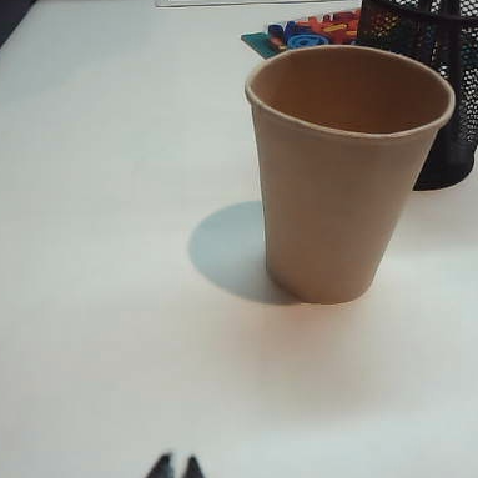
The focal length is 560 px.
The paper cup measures 6.4 centimetres across.
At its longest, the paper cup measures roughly 10.6 centimetres.
